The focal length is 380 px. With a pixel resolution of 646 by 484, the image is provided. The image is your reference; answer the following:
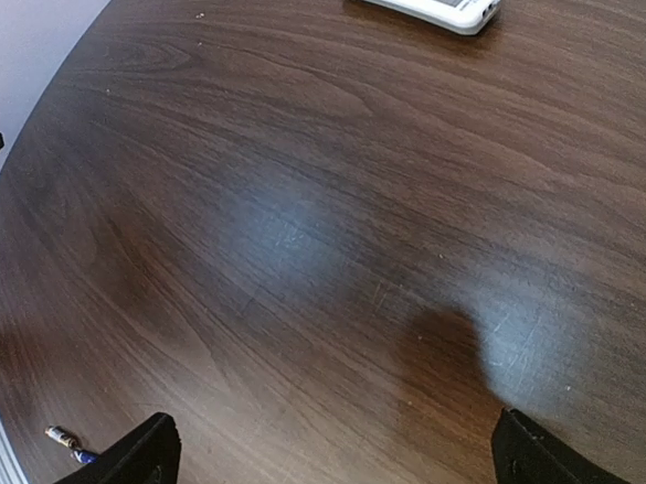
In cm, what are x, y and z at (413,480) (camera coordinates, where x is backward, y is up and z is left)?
(-15.1, -11.5, -4.3)

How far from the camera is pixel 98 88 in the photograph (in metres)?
0.38

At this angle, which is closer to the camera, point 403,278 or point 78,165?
point 403,278

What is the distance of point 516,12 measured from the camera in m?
0.20

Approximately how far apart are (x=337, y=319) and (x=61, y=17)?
2.408ft

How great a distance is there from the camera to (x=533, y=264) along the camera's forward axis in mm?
160

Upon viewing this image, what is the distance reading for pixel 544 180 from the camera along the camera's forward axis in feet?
0.55

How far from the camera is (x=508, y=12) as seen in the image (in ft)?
0.67

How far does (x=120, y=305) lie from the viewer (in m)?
0.25

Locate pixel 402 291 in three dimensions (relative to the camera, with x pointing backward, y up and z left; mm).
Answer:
(-182, -25, -39)

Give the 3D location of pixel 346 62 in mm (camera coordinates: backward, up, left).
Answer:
(-238, 124, -16)

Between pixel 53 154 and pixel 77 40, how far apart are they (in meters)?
0.32

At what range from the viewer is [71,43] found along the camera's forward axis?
0.52 meters

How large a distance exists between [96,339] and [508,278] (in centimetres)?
29.1

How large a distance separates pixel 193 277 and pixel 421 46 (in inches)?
8.40

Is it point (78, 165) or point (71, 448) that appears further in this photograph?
point (78, 165)

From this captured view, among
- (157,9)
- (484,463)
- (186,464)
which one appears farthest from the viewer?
(157,9)

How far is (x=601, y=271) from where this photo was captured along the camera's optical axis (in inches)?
5.73

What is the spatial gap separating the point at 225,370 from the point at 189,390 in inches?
1.26

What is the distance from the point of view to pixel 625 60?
164mm

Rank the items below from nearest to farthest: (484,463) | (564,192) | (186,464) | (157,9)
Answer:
1. (484,463)
2. (564,192)
3. (186,464)
4. (157,9)

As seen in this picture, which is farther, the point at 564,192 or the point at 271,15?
the point at 271,15

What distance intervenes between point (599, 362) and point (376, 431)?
113 millimetres
